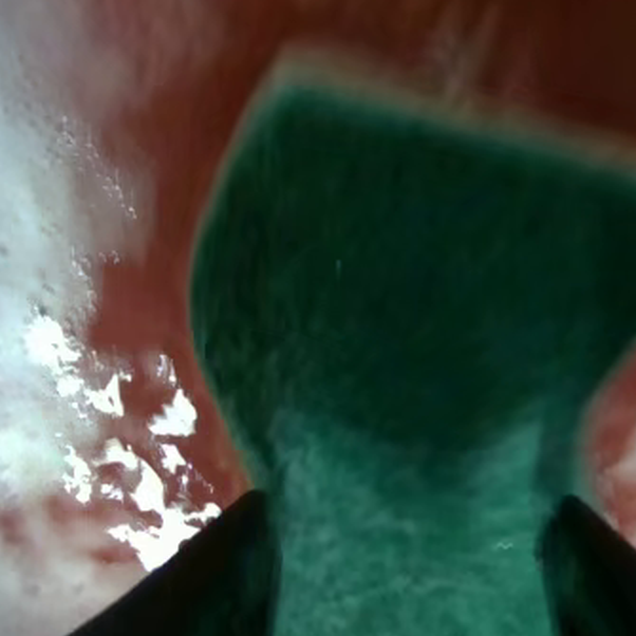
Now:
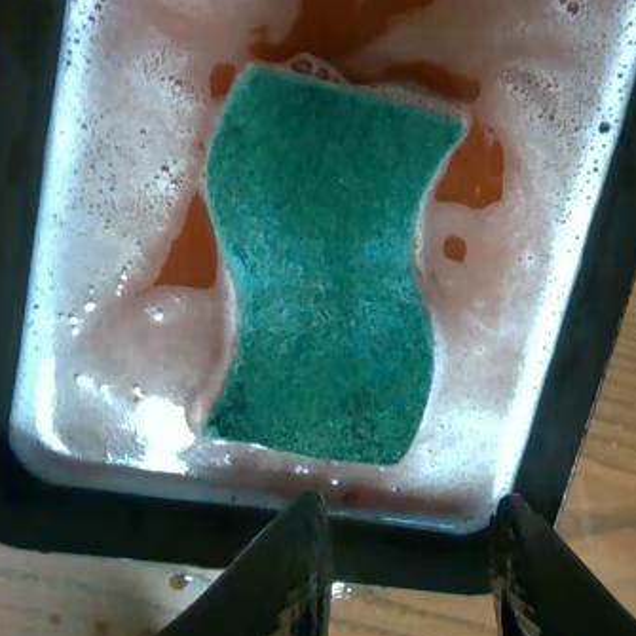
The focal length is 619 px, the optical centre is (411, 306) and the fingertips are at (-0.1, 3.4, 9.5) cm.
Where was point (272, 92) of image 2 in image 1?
[325, 137]
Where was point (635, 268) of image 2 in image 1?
out of view
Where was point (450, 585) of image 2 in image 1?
out of view
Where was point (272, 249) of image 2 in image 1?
[321, 443]
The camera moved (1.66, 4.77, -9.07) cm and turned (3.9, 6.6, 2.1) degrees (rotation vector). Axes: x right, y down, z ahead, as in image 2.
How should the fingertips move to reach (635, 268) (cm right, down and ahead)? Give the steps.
In image 1: out of view, so can't triangulate
Depth ≈ 19.7 cm
Right of the camera = (x - centre x) × depth / focal length = (635 - 411) × 19.7 / 619 = 7.1 cm
Down from the camera = (y - centre y) × depth / focal length = (268 - 306) × 19.7 / 619 = -1.2 cm
Offset = (right, down, depth) - fingertips = (7.1, -1.2, 19.7) - (-0.1, 3.4, 9.5) = (7.2, -4.6, 10.2) cm
Between the fingers? no
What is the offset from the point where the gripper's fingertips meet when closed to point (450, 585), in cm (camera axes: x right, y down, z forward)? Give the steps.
In image 1: out of view, so can't triangulate
Depth ≈ 21.3 cm
Right of the camera = (x - centre x) × depth / focal length = (450 - 411) × 21.3 / 619 = 1.3 cm
Down from the camera = (y - centre y) × depth / focal length = (585 - 306) × 21.3 / 619 = 9.6 cm
Offset = (right, down, depth) - fingertips = (1.3, 9.6, 21.3) - (-0.1, 3.4, 9.5) = (1.4, 6.2, 11.8) cm
Between the fingers? no
